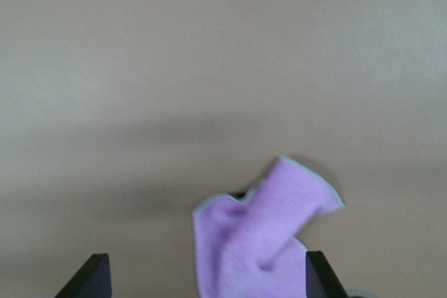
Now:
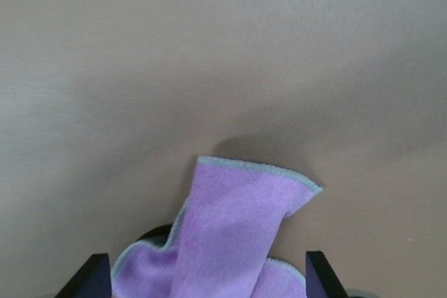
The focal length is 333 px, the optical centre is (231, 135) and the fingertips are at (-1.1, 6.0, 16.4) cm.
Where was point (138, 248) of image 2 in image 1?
[222, 197]
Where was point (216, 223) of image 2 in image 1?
[279, 195]
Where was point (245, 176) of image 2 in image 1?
[304, 176]
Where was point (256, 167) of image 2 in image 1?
[312, 174]
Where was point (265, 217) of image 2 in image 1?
[307, 203]
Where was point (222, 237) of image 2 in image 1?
[280, 204]
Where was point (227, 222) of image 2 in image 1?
[285, 197]
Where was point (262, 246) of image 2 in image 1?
[300, 219]
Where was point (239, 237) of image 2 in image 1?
[289, 208]
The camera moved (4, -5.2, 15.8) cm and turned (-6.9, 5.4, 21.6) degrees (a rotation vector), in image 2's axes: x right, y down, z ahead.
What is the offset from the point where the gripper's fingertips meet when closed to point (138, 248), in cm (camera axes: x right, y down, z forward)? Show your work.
Match in image 1: (222, 197)
Lens distortion: small
Without the rotation = (222, 197) rotated by (6.9, -5.4, -21.6) degrees = (207, 162)
Shift in y = 162 − 248 = -86 px
Pixels from centre = 162 − 135 = 27 px
Depth = (focal length × move down − pixels from centre × move ahead) ÷ shift = (333 × (-5.2) − 27 × 15.8) ÷ (-86) = (-1731.6 − 426.6) ÷ (-86) = -2158.2 ÷ (-86) = 25.1 cm
Right of the camera = (x − centre x) × depth ÷ focal length = (138 − 231) × 25.1 ÷ 333 = -7.0 cm
Down from the camera = (y − centre y) × depth ÷ focal length = (248 − 135) × 25.1 ÷ 333 = 8.5 cm
From the fingertips = (right, down, depth) − fingertips = (-7.0, 8.5, 25.1) − (-1.1, 6.0, 16.4) = (-5.9, 2.5, 8.7) cm
Between the fingers? no
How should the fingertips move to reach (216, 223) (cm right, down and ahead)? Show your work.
Match in image 1: (279, 195)
Lens distortion: small
Without the rotation = (279, 195) rotated by (6.9, -5.4, -21.6) degrees = (258, 139)
Shift in y = 139 − 223 = -84 px
Pixels from centre = 139 − 135 = 4 px
Depth = (focal length × move down − pixels from centre × move ahead) ÷ shift = (333 × (-5.2) − 4 × 15.8) ÷ (-84) = (-1731.6 − 63.2) ÷ (-84) = -1794.8 ÷ (-84) = 21.4 cm
Right of the camera = (x − centre x) × depth ÷ focal length = (216 − 231) × 21.4 ÷ 333 = -1.0 cm
Down from the camera = (y − centre y) × depth ÷ focal length = (223 − 135) × 21.4 ÷ 333 = 5.7 cm
From the fingertips = (right, down, depth) − fingertips = (-1.0, 5.7, 21.4) − (-1.1, 6.0, 16.4) = (0.1, -0.3, 5.0) cm
Between the fingers? no
